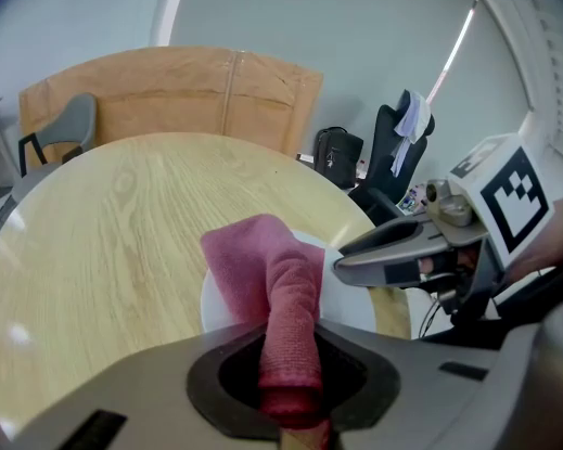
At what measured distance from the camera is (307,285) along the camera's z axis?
101 mm

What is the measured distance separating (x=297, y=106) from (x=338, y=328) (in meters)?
0.931

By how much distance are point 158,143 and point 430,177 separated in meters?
2.135

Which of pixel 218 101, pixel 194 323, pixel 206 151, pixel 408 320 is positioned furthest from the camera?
pixel 218 101

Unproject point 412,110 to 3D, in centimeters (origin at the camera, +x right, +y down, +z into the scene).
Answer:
(72.0, -65.6, 65.8)

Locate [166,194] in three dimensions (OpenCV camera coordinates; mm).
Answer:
(-149, -41, 187)

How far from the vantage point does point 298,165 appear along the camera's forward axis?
394 mm

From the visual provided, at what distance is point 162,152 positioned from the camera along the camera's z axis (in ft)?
0.860

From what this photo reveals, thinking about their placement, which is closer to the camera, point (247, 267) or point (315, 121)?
point (247, 267)

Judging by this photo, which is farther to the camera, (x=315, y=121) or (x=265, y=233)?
(x=315, y=121)

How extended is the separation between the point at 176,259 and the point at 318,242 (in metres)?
0.153

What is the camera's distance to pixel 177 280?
0.392ft

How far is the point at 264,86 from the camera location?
658 millimetres

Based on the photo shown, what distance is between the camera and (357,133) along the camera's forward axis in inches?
43.34

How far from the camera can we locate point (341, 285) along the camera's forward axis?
159mm

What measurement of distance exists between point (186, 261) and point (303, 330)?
11.7 centimetres

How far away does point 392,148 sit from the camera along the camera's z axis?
81.0 centimetres

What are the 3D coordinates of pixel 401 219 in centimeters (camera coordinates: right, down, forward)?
(13.7, -0.8, 16.1)

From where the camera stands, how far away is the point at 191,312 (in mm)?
105

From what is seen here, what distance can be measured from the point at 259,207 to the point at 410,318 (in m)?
0.250

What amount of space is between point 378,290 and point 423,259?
0.090 meters

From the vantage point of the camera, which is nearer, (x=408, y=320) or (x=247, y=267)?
(x=247, y=267)

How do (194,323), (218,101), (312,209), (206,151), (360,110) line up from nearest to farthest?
(194,323) < (312,209) < (206,151) < (218,101) < (360,110)
